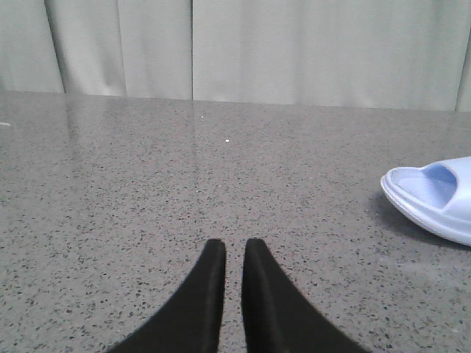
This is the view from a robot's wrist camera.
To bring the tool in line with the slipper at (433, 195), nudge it right.
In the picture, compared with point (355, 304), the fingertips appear higher.
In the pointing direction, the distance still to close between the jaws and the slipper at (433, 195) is 6 inches.
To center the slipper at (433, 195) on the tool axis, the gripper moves 6 inches right and 2 inches down.
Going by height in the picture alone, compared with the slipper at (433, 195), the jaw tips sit lower.
